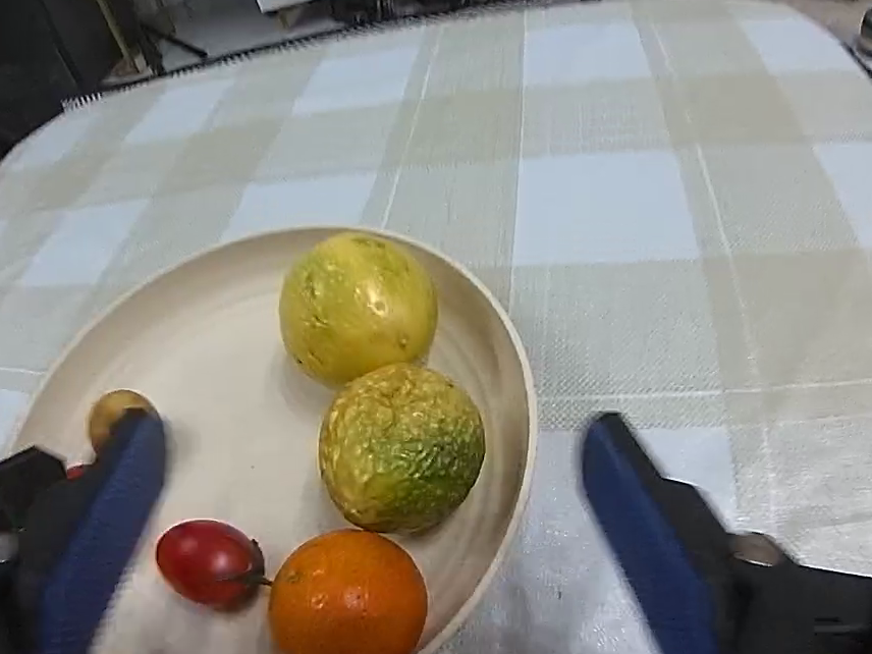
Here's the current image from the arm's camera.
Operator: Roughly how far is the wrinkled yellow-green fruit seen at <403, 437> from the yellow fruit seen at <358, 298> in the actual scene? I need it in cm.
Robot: Just about 5.1 centimeters.
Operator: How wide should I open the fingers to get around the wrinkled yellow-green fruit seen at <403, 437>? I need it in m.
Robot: My estimate is 0.045 meters.
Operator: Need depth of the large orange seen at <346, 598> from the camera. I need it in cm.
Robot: The depth is 13.5 centimeters.
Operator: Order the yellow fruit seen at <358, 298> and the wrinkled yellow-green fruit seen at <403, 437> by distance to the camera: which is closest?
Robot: Looks like the wrinkled yellow-green fruit.
